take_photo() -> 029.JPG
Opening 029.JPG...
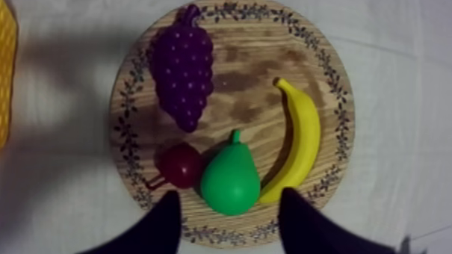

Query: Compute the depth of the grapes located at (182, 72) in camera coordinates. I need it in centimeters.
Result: 29.6cm
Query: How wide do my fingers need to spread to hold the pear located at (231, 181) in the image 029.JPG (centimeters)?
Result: 6.7cm
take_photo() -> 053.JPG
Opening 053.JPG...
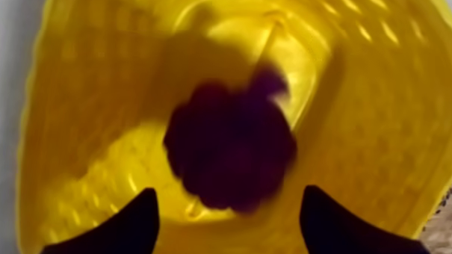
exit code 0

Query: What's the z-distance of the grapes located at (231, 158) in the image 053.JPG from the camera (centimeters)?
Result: 20.8cm
